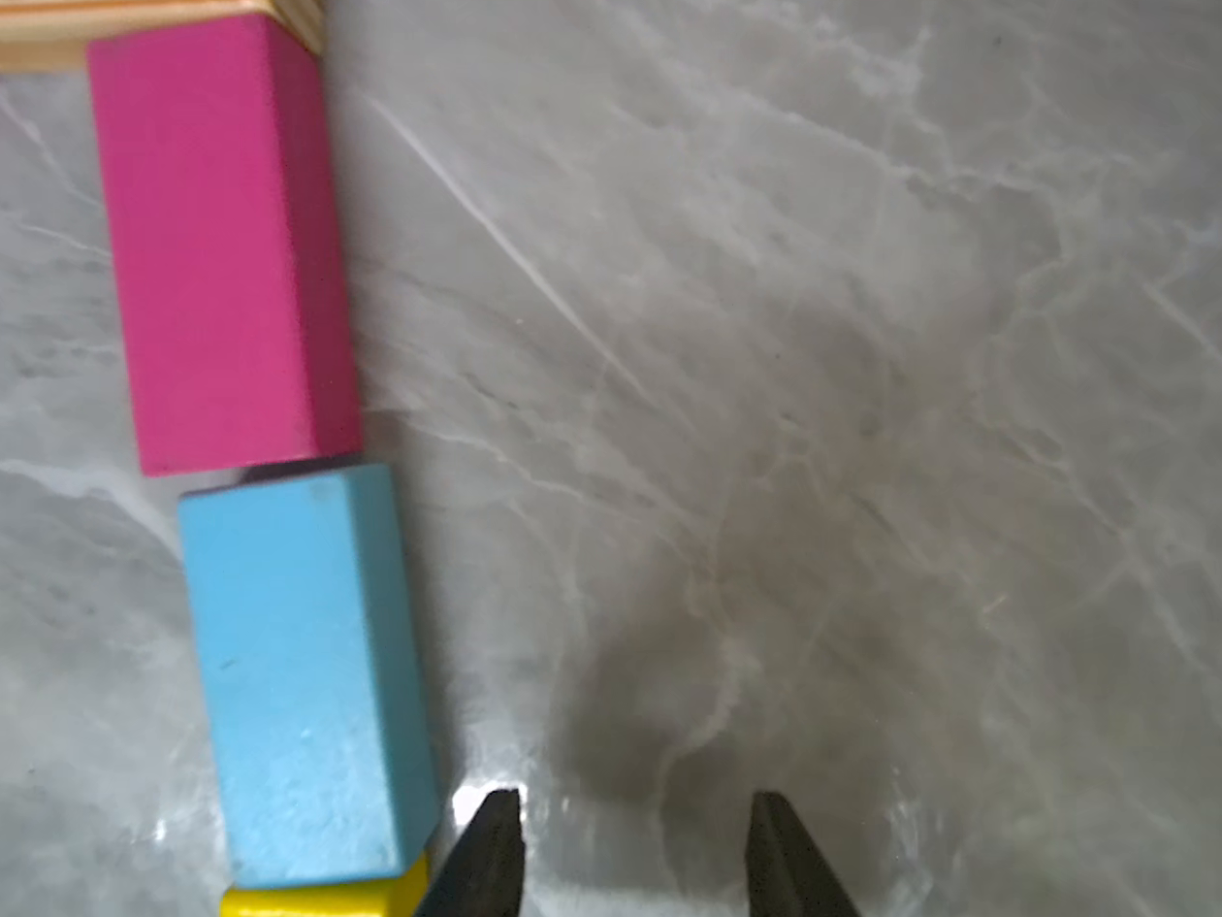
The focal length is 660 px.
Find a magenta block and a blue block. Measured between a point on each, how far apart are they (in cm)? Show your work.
Magenta block: pixel (206, 97), depth ≈ 9.4 cm
Blue block: pixel (296, 545), depth ≈ 9.8 cm
Gap across the image ≈ 6.2 cm
Depth gap = 9.8 − 9.4 = 0.4 cm
Total distance = √(gap across the image² + depth gap²) = √(6.2² + 0.4²) = 6.2 cm
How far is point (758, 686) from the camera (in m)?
0.107
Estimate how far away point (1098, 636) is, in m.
0.103
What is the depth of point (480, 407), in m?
0.109
